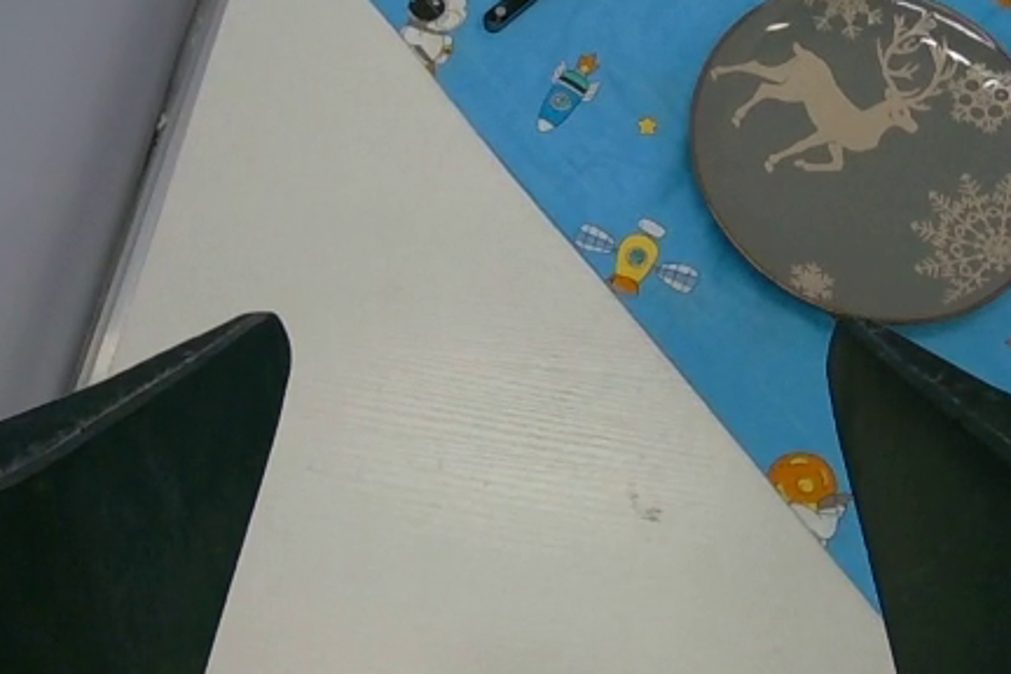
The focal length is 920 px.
the move from the blue printed cloth @ (579, 94) to the reindeer plate @ (874, 150) in camera left/right, up/down, forward/back? Report lengths in cm. Count right and down and forward as positive.
Answer: [+17.0, +3.3, -0.8]
Is the reindeer plate @ (874, 150) narrow enough to fit between gripper fingers opened all the way to 13 cm? Yes or no?
Answer: No.
